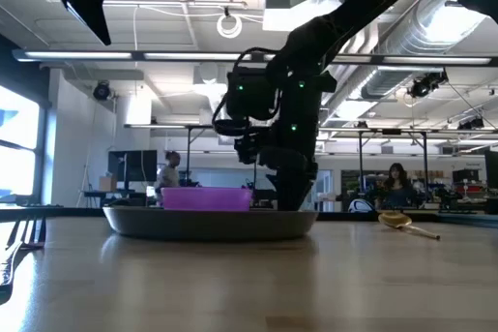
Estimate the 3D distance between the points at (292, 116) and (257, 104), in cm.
5.4
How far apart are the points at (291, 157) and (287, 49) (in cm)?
15.9
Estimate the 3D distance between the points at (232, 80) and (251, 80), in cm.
2.8
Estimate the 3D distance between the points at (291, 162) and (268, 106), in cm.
13.2
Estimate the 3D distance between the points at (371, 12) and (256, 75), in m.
0.18
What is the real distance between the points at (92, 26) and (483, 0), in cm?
56.2
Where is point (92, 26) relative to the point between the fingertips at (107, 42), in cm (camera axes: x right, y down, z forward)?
-1.3, -1.3, -2.6
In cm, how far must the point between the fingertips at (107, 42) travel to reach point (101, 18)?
3.6
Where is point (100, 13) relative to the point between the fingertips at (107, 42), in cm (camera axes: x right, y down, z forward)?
0.0, -3.3, -2.9
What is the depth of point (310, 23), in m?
0.43
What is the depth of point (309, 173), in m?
0.53
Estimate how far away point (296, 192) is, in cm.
43.0
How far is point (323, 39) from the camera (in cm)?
42.6
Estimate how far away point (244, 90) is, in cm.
44.6
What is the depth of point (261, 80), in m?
0.45
